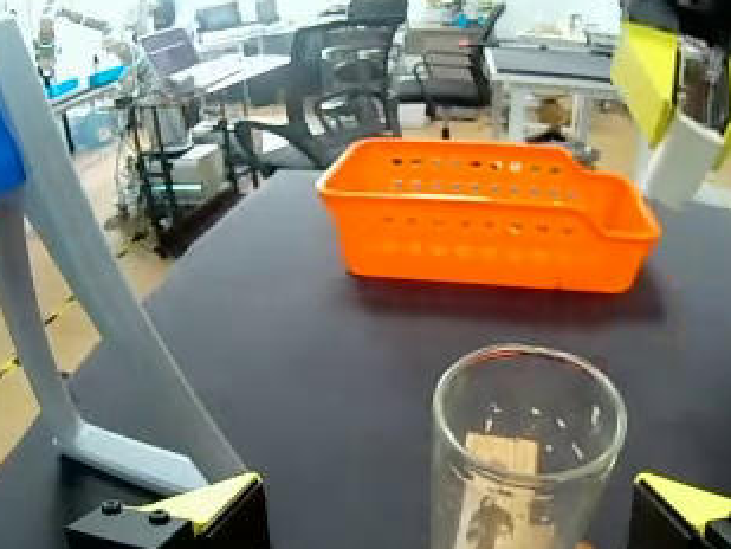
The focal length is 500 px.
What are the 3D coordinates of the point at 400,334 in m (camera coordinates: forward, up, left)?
(0.391, -0.047, -0.028)

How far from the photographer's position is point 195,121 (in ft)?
9.46

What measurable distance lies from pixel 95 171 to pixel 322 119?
2.67 metres

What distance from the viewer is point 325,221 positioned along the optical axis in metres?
0.57

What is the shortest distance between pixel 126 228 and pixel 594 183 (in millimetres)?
2575

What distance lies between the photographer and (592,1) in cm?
404.4

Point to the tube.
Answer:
(521,500)

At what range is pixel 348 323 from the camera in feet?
1.34

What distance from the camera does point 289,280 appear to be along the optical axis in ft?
1.53

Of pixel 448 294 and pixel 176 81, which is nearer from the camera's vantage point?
pixel 448 294

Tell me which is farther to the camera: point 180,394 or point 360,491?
point 360,491

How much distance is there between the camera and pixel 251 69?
6.662ft

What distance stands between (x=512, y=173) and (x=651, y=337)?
0.761ft

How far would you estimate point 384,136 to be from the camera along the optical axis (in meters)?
1.71

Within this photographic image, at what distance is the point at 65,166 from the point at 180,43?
221.0 centimetres

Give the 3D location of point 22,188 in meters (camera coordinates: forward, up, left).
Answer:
(0.166, 0.035, 0.139)

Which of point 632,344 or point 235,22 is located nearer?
point 632,344

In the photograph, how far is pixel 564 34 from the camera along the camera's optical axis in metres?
3.08
